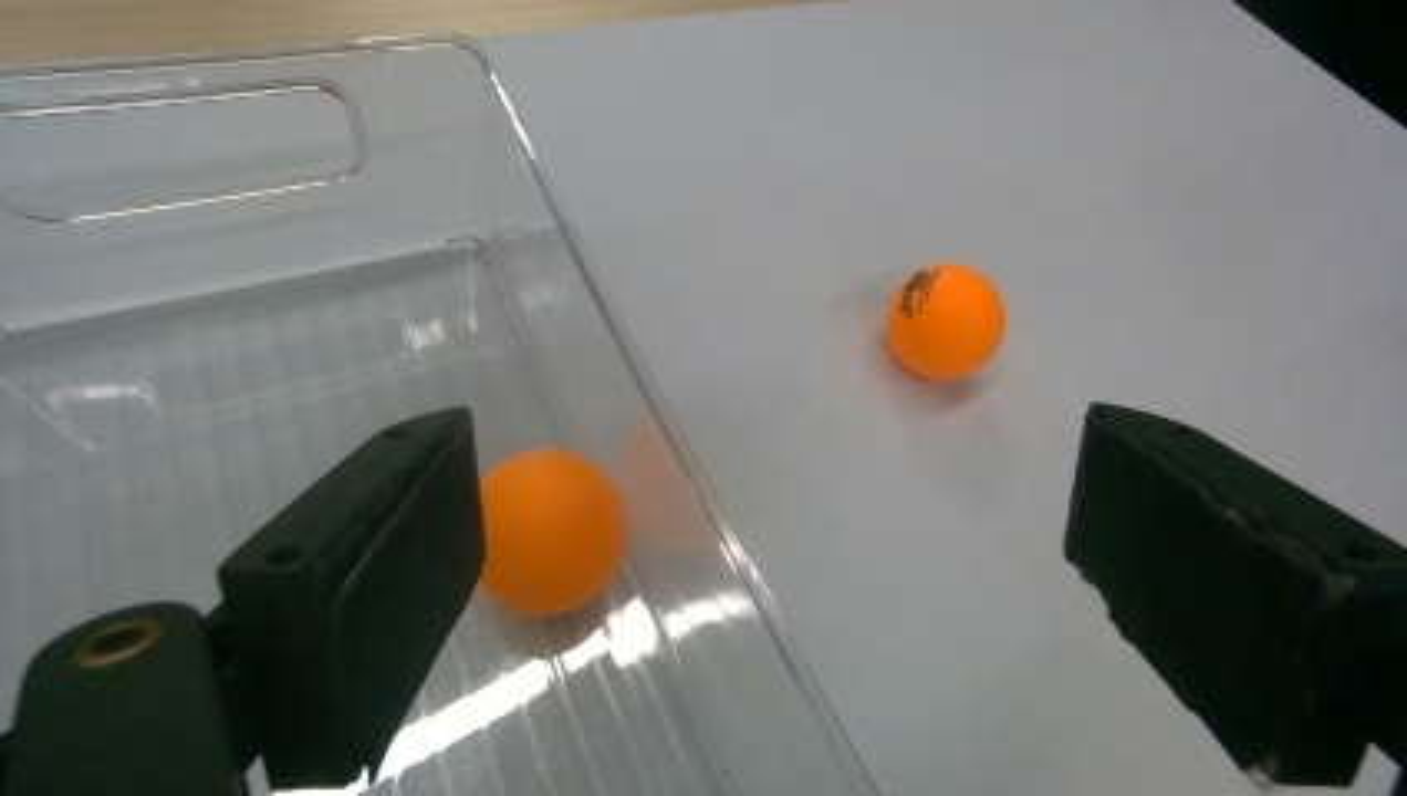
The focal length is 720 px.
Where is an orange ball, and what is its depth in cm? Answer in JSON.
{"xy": [555, 505], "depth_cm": 16.8}
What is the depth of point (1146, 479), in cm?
7.2
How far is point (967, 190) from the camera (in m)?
0.329
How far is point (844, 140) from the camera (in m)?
0.331
